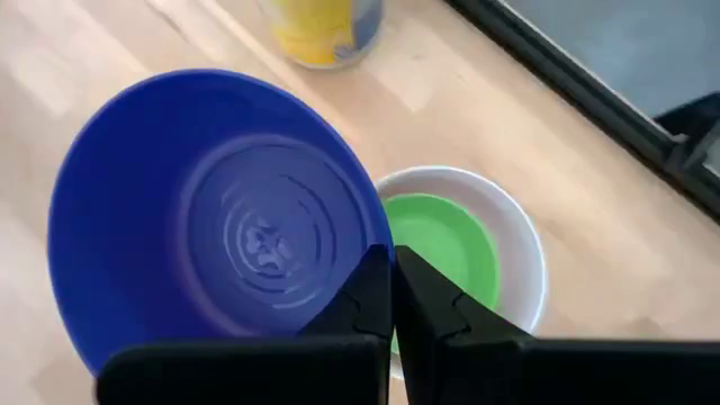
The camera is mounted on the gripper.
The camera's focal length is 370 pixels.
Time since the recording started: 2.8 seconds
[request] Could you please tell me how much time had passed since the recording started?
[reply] 2.8 seconds
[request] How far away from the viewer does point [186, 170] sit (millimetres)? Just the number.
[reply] 145
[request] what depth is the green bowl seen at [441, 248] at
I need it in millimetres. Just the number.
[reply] 291
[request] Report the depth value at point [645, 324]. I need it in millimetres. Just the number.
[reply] 311
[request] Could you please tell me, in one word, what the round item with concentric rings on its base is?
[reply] Bowl
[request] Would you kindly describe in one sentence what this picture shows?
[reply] A black gripper is at the rim of a large blue bowl, beside a green bowl sitting inside a white one on a light wooden surface.
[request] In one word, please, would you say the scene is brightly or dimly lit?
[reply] Brightly
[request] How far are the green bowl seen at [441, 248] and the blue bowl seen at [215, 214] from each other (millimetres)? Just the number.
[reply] 190
